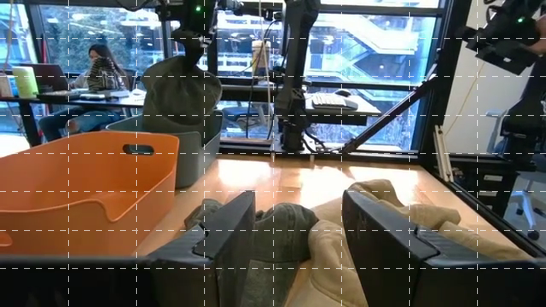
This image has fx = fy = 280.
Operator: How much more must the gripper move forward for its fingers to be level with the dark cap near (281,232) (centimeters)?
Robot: 18.9
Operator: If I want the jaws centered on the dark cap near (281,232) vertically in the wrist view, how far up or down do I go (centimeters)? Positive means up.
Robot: -14.6
